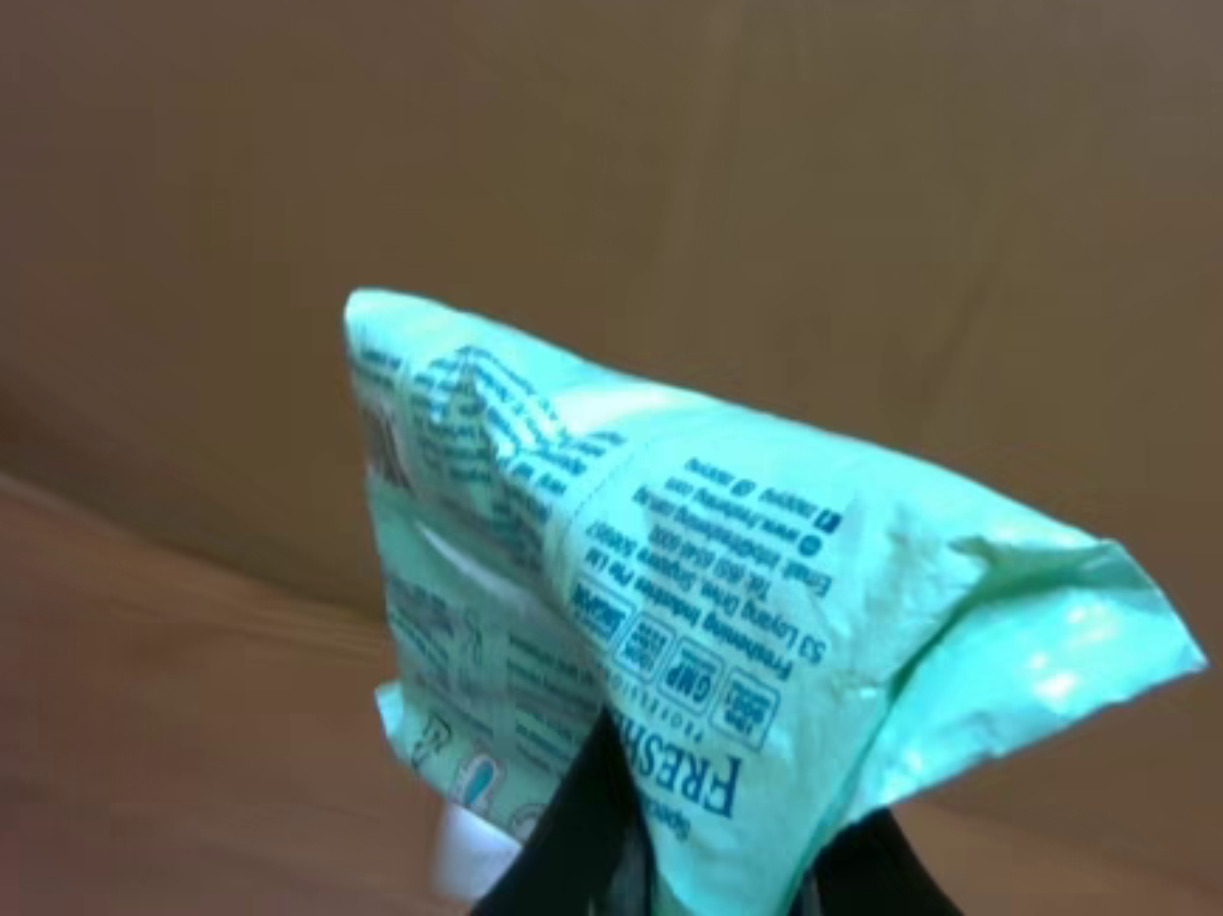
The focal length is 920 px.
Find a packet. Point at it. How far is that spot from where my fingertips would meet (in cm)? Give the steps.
Where the fingertips would meet: pixel (731, 740), depth ≈ 9.5 cm
Packet: pixel (674, 562), depth ≈ 8.1 cm
Forward = object depth − fingertip depth = 8.1 − 9.5 = -1.4 cm
Right of the fingertips ≈ -0.5 cm
Down from the fingertips ≈ -2.1 cm
Distance = √(forward² + right² + down²) = √((-1.4)² + (-0.5)² + (-2.1)²) = 2.6 cm
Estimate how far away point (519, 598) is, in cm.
9.9
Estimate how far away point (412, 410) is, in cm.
10.5
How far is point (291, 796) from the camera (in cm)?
50.9
